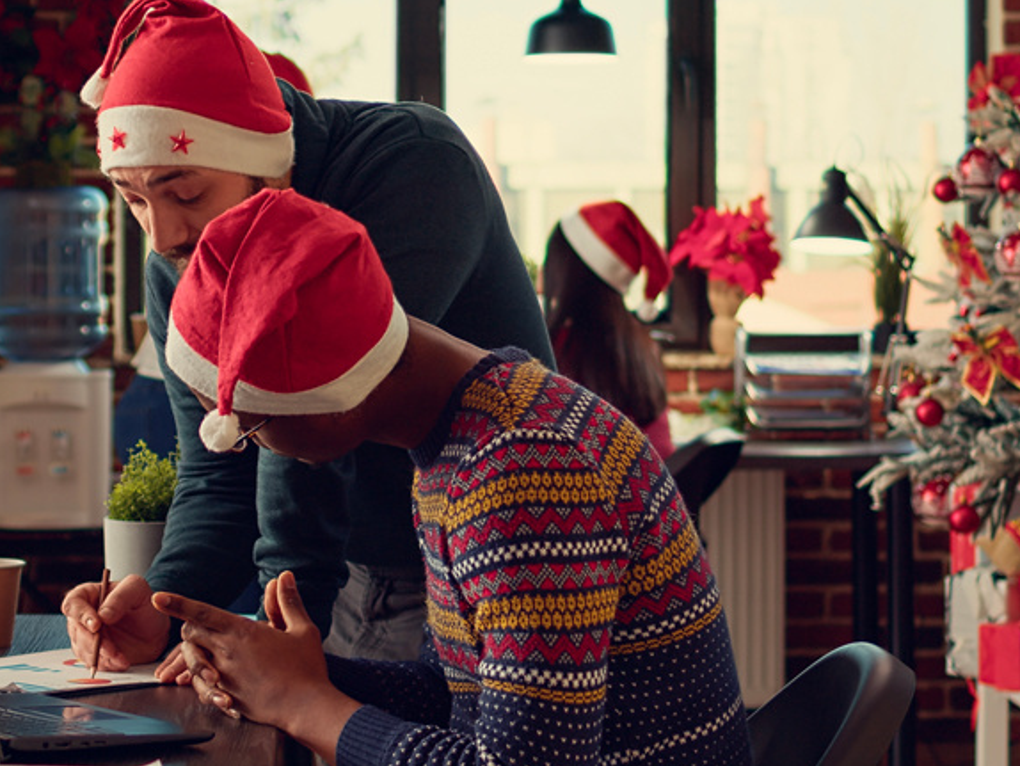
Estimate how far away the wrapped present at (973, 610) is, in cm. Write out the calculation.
Opposite edges: (977, 563), (977, 678)
Physical span ≈ 23.5 cm
Span in the image = 678 - 563 = 115 px
Focal length ≈ 1690 px
Distance = focal length × physical span / span in the image = 1690 × 23.5 / 115 = 345.3 cm
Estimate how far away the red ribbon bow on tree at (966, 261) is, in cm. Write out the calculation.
Opposite edges: (943, 228), (969, 291)
Physical span ≈ 14.5 cm
Span in the image = √((969 - 943)² + (291 - 228)²) = 68 px
Distance = focal length × physical span / span in the image = 1690 × 14.5 / 68 = 360.4 cm
